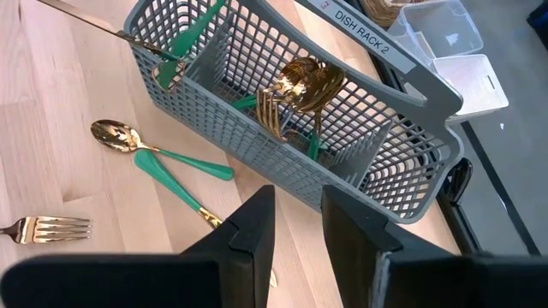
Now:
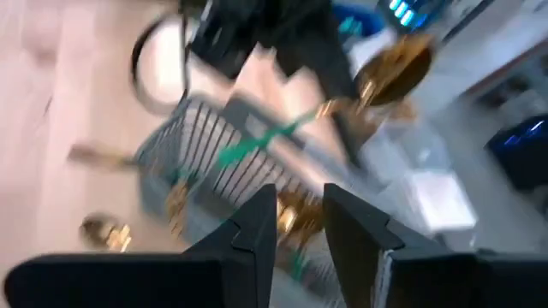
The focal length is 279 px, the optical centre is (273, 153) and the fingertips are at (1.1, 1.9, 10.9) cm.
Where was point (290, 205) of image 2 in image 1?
[300, 80]
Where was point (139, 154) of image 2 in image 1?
[128, 24]
